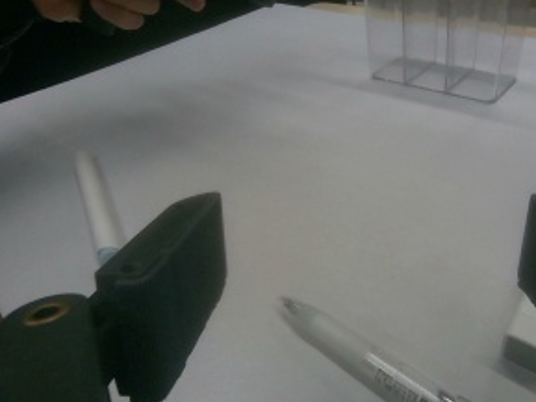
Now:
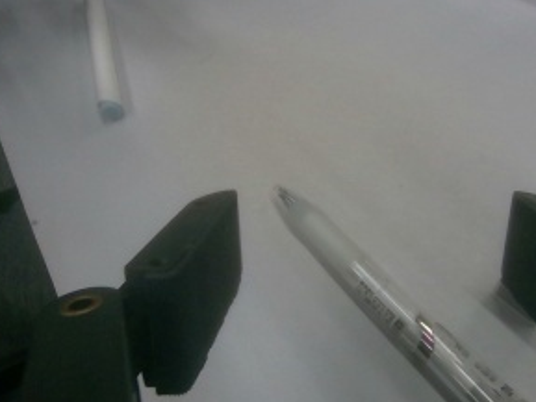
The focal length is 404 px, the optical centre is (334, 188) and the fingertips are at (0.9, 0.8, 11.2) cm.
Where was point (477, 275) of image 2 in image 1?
[482, 343]
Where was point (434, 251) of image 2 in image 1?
[438, 328]
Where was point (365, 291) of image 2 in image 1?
[384, 378]
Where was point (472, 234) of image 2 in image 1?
[467, 307]
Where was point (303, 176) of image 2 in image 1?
[303, 284]
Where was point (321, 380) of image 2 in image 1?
out of view
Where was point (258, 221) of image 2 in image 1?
[267, 333]
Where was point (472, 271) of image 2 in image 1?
[476, 340]
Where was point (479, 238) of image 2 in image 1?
[474, 309]
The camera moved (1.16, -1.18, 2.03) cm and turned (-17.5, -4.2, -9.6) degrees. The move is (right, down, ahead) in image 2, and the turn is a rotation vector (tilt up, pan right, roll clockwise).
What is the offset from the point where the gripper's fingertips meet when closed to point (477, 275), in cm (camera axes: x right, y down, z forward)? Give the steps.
Same point in image 1: (482, 343)
Lens distortion: small
With the camera's turn undone = (482, 343) rotated by (17.5, 4.2, 9.6) degrees = (487, 239)
Disparity in y = 239 - 275 = -36 px
Pixels from centre = 239 - 188 = 51 px
Depth = (focal length * move down - pixels from centre * move ahead) / disparity = (404 * (-1.18) - 51 * 2.03) / (-36) = (-476.72 - 103.53) / (-36) = -580.25 / (-36) = 16.1 cm
Right of the camera = (x - centre x) * depth / focal length = (477 - 334) * 16.1 / 404 = 5.7 cm
Down from the camera = (y - centre y) * depth / focal length = (275 - 188) * 16.1 / 404 = 3.5 cm
From the fingertips = (right, down, depth) - fingertips = (5.7, 3.5, 16.1) - (0.9, 0.8, 11.2) = (4.8, 2.7, 4.9) cm
Is that point where the fingertips would close? no
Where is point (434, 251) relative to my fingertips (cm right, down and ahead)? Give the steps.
Same point in image 1: (438, 328)
Lens distortion: small
With the camera's turn undone = (438, 328) rotated by (17.5, 4.2, 9.6) degrees = (449, 218)
Disparity in y = 218 - 251 = -33 px
Pixels from centre = 218 - 188 = 30 px
Depth = (focal length * move down - pixels from centre * move ahead) / disparity = (404 * (-1.18) - 30 * 2.03) / (-33) = (-476.72 - 60.9) / (-33) = -537.62 / (-33) = 16.3 cm
Right of the camera = (x - centre x) * depth / focal length = (434 - 334) * 16.3 / 404 = 4.0 cm
Down from the camera = (y - centre y) * depth / focal length = (251 - 188) * 16.3 / 404 = 2.5 cm
From the fingertips = (right, down, depth) - fingertips = (4.0, 2.5, 16.3) - (0.9, 0.8, 11.2) = (3.1, 1.7, 5.1) cm
Is that point where the fingertips would close? no
